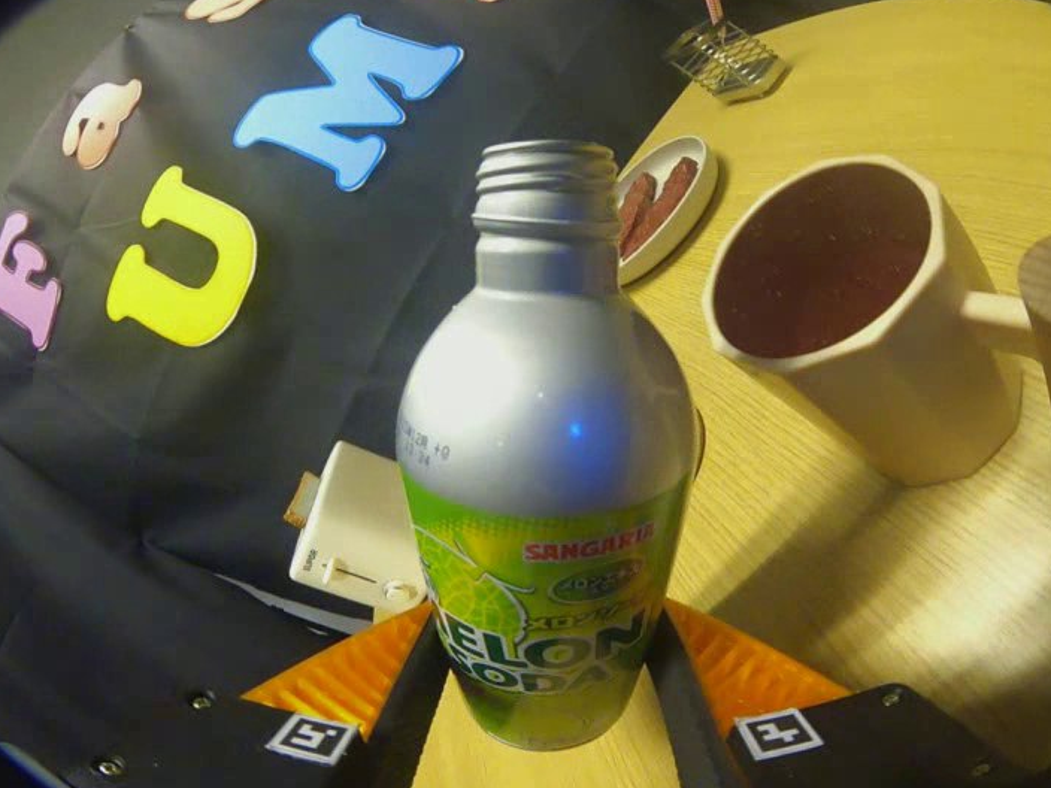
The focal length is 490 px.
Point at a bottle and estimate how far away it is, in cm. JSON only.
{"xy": [544, 424], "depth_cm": 7.7}
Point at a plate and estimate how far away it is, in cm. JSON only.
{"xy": [684, 148], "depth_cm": 40.4}
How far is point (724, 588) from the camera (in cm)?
19.5
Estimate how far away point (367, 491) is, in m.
0.47
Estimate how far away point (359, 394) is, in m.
0.71
